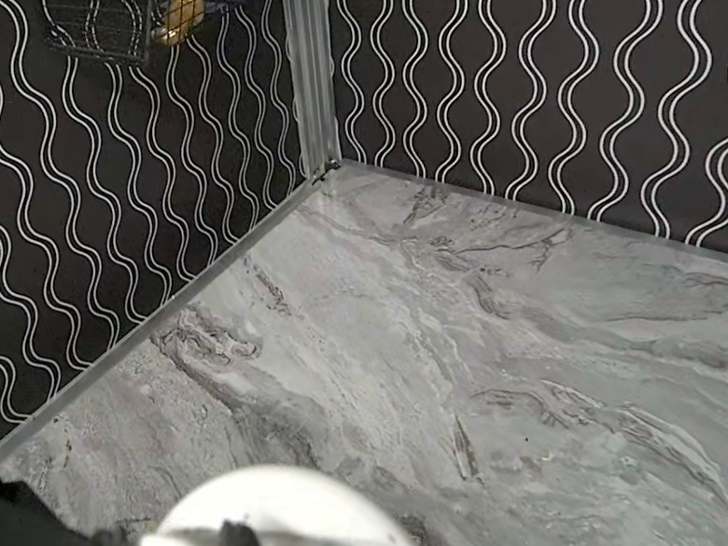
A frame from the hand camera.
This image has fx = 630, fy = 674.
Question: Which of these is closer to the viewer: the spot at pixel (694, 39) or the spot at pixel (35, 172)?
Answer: the spot at pixel (35, 172)

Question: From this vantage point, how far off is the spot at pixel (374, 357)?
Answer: 58.0 cm

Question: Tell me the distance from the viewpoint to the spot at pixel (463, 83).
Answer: 74.0 cm

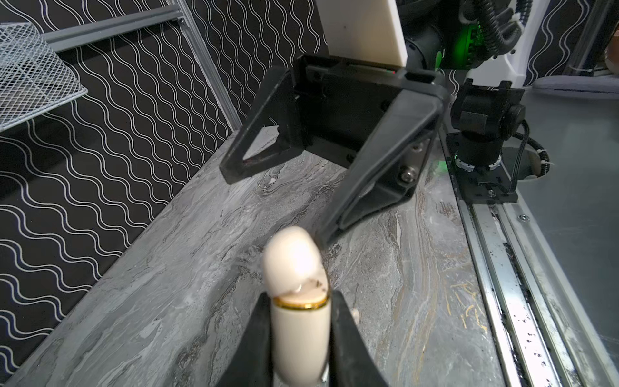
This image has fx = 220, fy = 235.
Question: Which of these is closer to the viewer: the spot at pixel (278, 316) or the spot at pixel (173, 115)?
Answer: the spot at pixel (278, 316)

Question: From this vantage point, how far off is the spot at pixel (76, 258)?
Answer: 48.0 cm

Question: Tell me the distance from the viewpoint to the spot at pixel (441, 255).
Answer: 32.1 cm

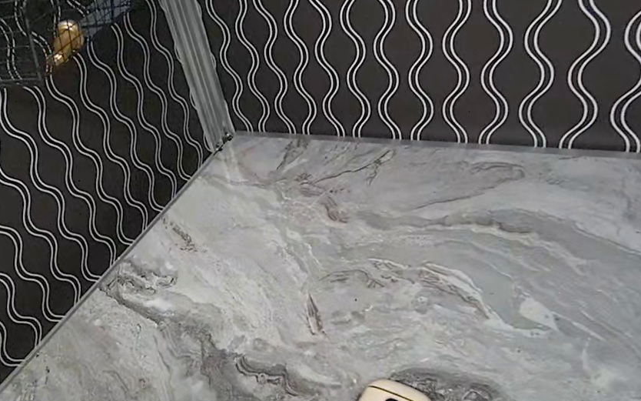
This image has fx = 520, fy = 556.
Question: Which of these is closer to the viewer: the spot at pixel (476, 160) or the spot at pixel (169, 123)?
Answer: the spot at pixel (476, 160)

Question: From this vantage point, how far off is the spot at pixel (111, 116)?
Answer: 71.1 cm

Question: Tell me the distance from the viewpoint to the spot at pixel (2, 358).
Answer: 57.7 cm

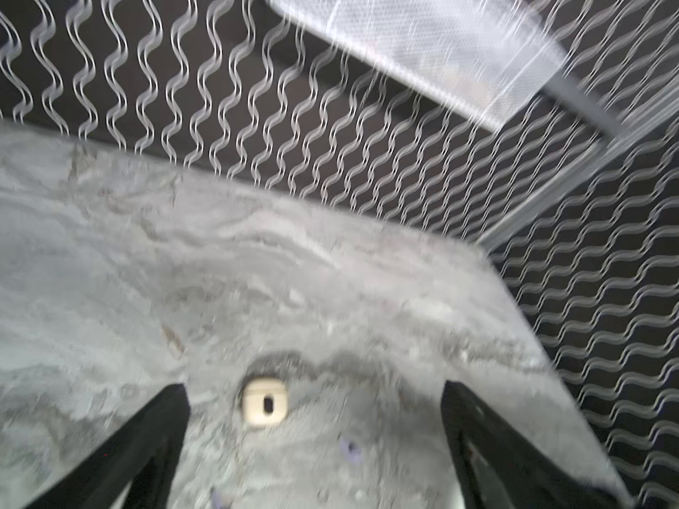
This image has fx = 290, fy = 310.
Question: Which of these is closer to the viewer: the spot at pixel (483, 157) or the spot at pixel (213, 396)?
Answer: the spot at pixel (213, 396)

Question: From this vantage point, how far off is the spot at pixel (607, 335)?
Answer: 69.5 cm

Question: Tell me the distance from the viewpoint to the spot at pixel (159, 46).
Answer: 38.1 cm

